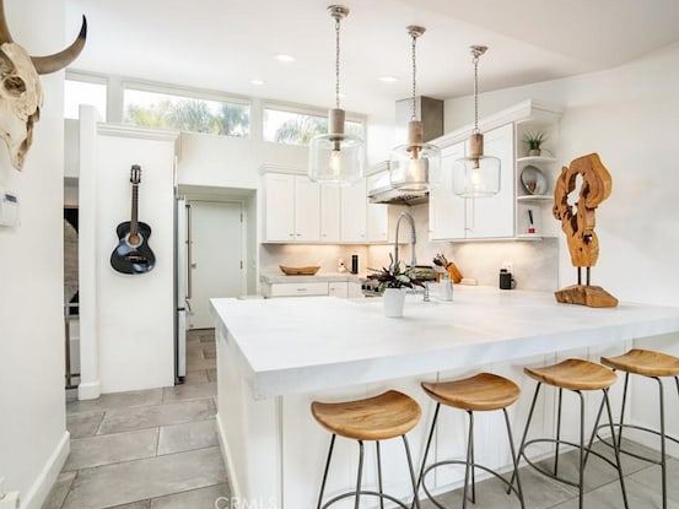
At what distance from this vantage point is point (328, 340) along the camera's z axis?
143 centimetres

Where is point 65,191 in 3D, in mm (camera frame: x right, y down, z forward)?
(-2861, -653, 3702)

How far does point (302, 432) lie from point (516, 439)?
4.60ft

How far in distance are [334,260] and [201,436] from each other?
3210 mm

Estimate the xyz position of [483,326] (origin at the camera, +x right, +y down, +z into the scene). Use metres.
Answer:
(0.66, 0.34, 1.72)

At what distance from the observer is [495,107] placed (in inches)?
140

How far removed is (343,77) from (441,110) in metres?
1.15

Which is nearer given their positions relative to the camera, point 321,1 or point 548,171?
point 321,1

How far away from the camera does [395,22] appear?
2547 mm

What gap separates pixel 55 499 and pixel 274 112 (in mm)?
4555

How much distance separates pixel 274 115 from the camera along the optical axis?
4998mm

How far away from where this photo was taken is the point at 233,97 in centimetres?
475

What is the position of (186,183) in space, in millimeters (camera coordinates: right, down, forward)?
(-1946, -900, 4539)

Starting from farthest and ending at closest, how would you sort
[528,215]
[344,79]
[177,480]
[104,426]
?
[344,79] > [528,215] > [104,426] > [177,480]

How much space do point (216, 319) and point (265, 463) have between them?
0.81 m

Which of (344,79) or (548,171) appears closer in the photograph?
(548,171)

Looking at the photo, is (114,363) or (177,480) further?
(114,363)

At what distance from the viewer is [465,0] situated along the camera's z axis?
1.97 m

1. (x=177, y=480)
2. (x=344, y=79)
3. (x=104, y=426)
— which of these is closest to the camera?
(x=177, y=480)

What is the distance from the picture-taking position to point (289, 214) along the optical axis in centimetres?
472

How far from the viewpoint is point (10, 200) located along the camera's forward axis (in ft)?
4.75

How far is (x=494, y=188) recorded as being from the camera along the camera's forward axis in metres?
2.44

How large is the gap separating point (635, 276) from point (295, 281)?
3223 mm
